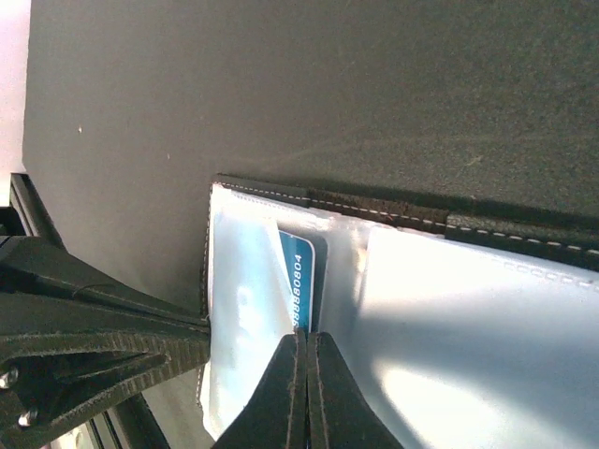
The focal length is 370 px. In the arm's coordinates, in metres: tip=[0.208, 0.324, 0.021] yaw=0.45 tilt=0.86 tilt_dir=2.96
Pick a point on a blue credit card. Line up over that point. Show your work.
Blue credit card: pixel (298, 250)
Spot straight below the gripper: (310, 351)
Gap right in the image ≈ -0.003 m
Gap up in the image ≈ 0.027 m
Image right, in the arm's axes = (cos(yaw), sin(yaw)) = (cos(0.45), sin(0.45)) = (0.900, 0.435)
Image up, in the arm's axes = (-sin(yaw), cos(yaw)) = (-0.435, 0.900)
Move = gap right × image right + gap up × image up = -0.003 × (0.900, 0.435) + 0.027 × (-0.435, 0.900) = (-0.014, 0.023) m
New position = tip + move = (0.208, 0.324) + (-0.014, 0.023) = (0.194, 0.347) m
Length of the move = √((-0.014)² + 0.023²) = 0.027 m
Lined up to begin with (within 0.02 m)? 0.027 ≥ 0.02, so no
